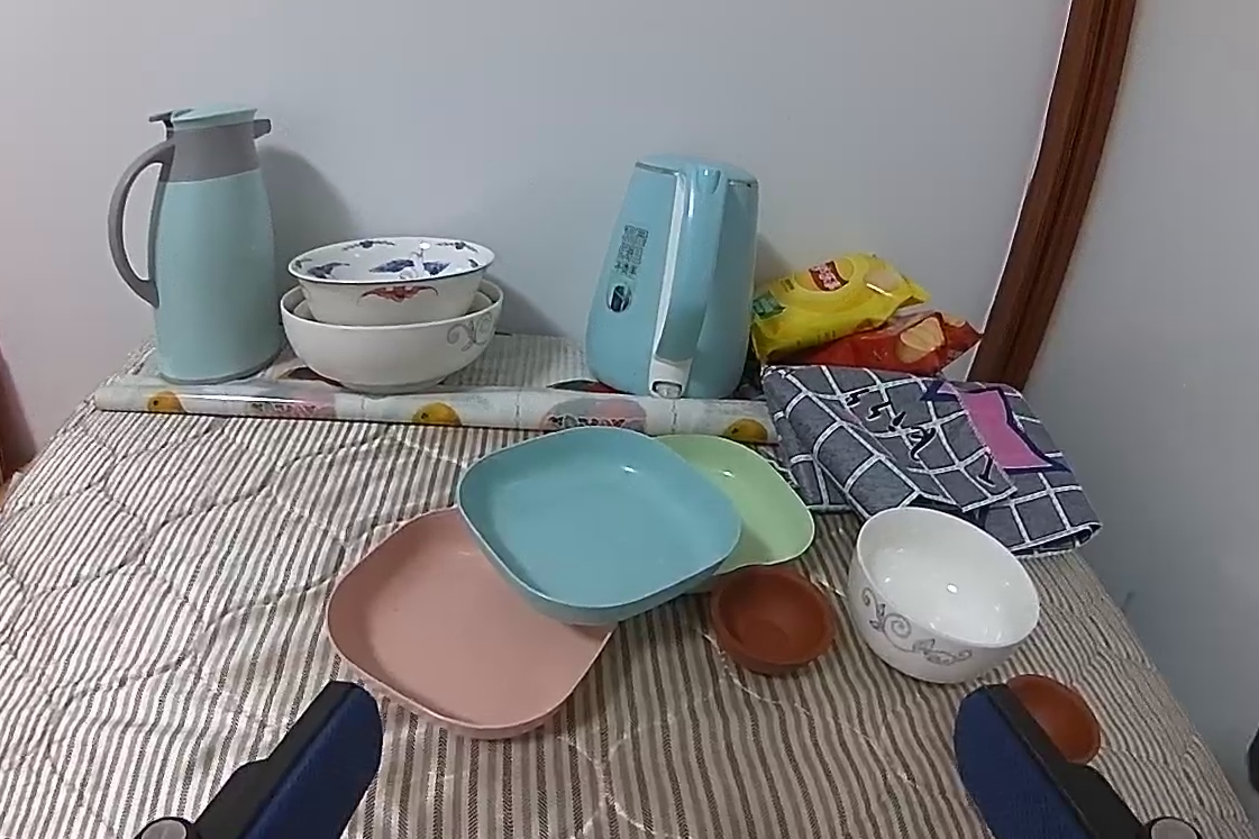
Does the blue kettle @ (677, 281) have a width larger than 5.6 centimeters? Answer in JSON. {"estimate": true}
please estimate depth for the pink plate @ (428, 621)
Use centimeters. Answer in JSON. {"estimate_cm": 36.1}
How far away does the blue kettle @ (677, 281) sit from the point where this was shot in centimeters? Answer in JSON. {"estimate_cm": 47.9}
